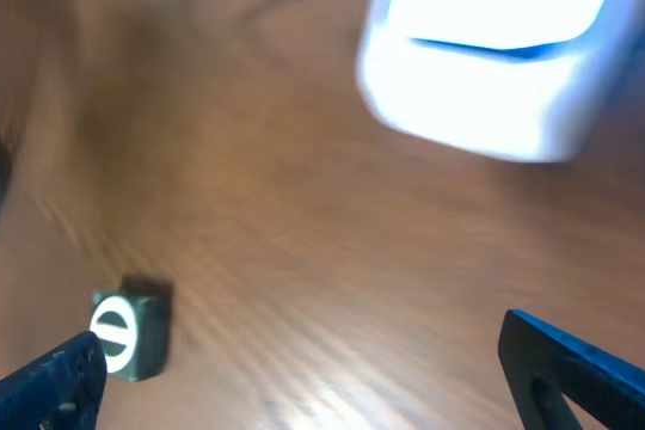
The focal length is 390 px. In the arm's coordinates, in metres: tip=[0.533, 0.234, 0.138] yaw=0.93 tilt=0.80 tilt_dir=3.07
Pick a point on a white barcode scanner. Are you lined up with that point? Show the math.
White barcode scanner: at (486, 72)
Where the gripper would land if lowered vertically: (415, 326)
Offset right in the picture ≈ 0.050 m
Offset up in the picture ≈ 0.101 m
Picture right, in the arm's axes = (cos(yaw), sin(yaw)) = (cos(0.93), sin(0.93)) = (0.598, 0.802)
Picture up, in the arm's axes = (-sin(yaw), cos(yaw)) = (-0.802, 0.598)
Move = offset right × picture right + offset up × picture up = 0.050 × (0.598, 0.802) + 0.101 × (-0.802, 0.598) = (-0.051, 0.100) m
Goal = tip + move = (0.533, 0.234) + (-0.051, 0.100) = (0.482, 0.334) m
Length of the move = √((-0.051)² + 0.100²) = 0.112 m
Lined up (within 0.02 m)? 0.112 ≥ 0.02, so no
